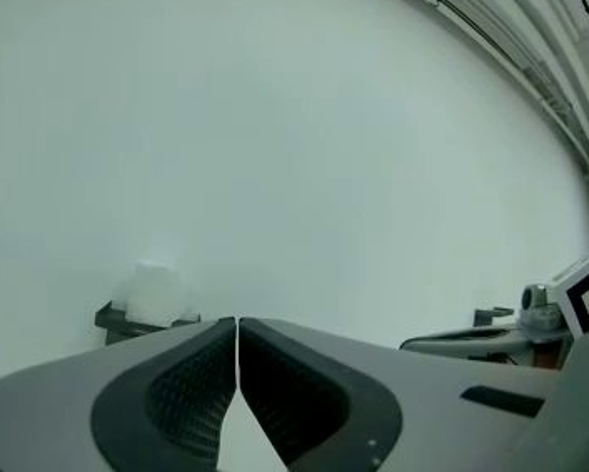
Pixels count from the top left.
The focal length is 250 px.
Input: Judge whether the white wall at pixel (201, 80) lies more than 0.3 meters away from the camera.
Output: yep
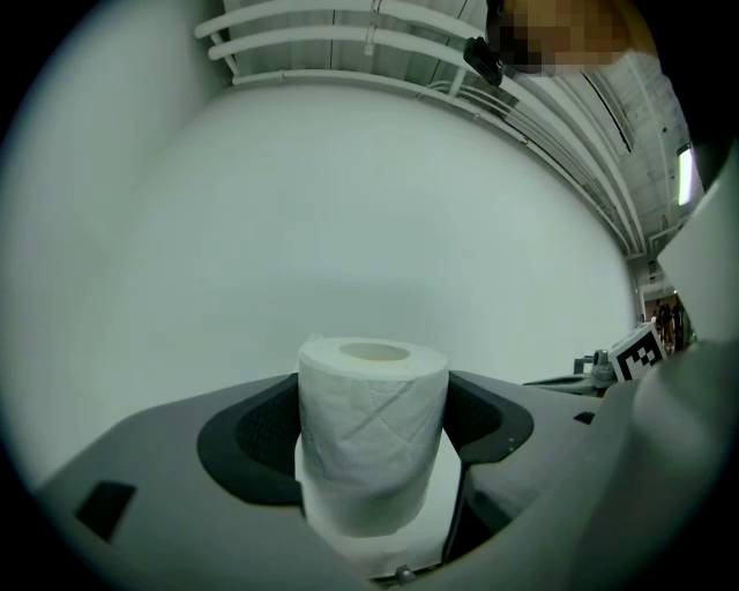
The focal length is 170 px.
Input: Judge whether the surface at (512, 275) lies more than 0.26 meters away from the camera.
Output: yep
